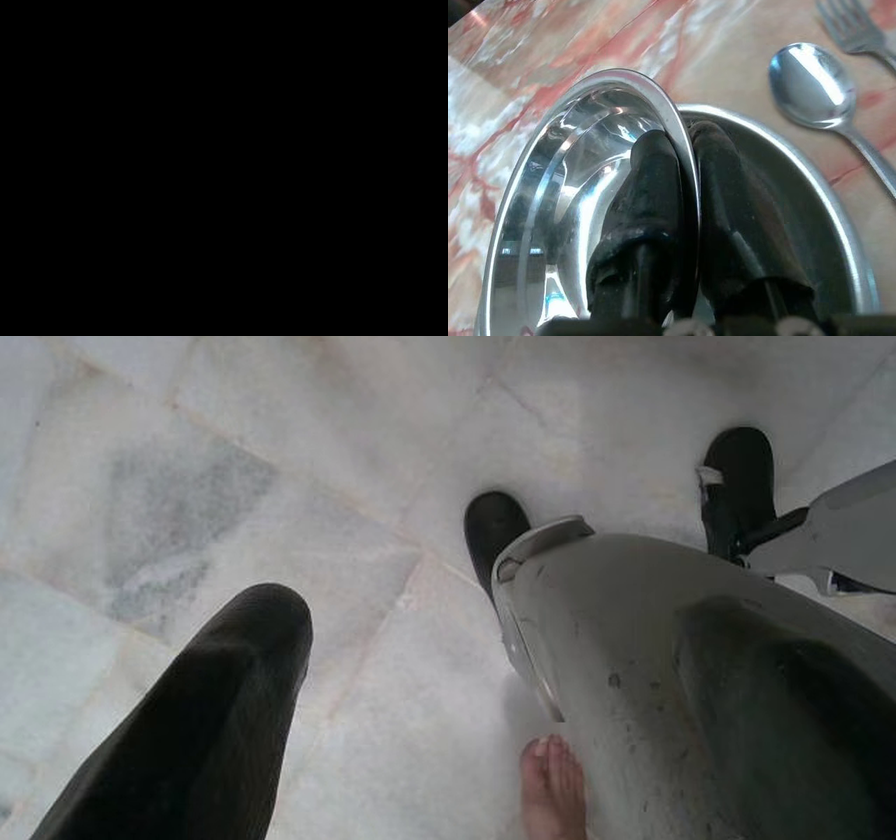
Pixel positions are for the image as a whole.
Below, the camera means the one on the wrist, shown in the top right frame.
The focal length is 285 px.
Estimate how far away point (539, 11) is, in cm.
46.6
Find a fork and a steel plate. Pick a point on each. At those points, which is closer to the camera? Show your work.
Fork: at (857, 25), depth ≈ 16.4 cm
Steel plate: at (812, 203), depth ≈ 12.2 cm
Compare the depths: 12.2 < 16.4
Answer: steel plate
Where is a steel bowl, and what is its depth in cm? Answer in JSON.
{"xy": [580, 189], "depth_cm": 16.5}
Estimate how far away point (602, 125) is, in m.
0.152
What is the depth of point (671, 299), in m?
0.064
